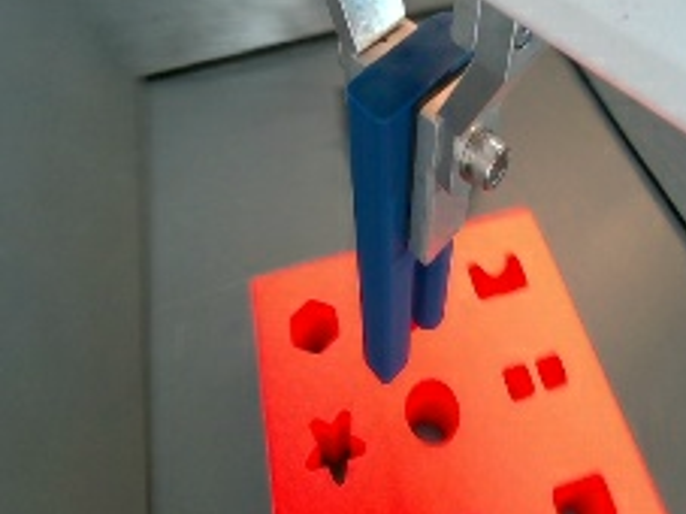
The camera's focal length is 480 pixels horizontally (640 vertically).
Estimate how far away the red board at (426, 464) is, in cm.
30.5
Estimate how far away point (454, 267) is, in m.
0.364
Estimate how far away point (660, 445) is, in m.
0.354
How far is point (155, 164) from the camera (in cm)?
48.7
